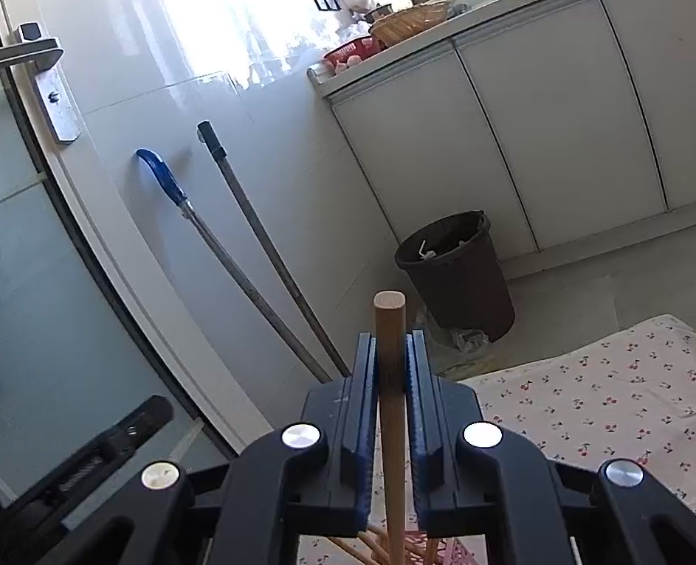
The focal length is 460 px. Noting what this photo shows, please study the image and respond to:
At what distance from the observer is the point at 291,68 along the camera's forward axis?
1.127m

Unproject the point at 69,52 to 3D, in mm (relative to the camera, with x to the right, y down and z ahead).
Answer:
(-467, -354, 569)

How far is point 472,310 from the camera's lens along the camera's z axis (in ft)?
3.575

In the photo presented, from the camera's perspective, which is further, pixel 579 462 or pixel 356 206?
pixel 356 206

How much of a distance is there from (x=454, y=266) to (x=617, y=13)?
0.751 m

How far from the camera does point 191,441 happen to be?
0.533m

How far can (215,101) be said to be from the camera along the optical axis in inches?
33.99

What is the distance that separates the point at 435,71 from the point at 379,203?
0.431 metres

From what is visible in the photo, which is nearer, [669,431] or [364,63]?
[669,431]

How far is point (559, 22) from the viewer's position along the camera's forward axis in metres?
0.878

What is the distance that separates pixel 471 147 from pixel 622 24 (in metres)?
0.524

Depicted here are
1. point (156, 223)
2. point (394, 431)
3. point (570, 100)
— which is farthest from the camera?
point (570, 100)

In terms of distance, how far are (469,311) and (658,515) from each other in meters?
1.066

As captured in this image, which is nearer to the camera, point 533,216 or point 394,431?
point 394,431

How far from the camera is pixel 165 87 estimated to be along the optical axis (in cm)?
74.9

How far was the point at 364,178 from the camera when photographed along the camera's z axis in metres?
1.316

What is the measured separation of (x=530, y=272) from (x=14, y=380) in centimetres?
127.5

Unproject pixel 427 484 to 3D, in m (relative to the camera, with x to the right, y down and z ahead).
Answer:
(0.013, 0.036, 0.075)

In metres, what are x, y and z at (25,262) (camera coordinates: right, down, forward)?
(-0.357, -0.011, 0.409)

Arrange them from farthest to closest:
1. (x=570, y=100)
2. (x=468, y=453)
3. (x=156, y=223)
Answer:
(x=570, y=100)
(x=156, y=223)
(x=468, y=453)

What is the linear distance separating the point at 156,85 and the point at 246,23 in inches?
15.72

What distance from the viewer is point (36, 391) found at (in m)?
0.388

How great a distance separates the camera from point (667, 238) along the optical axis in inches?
41.37
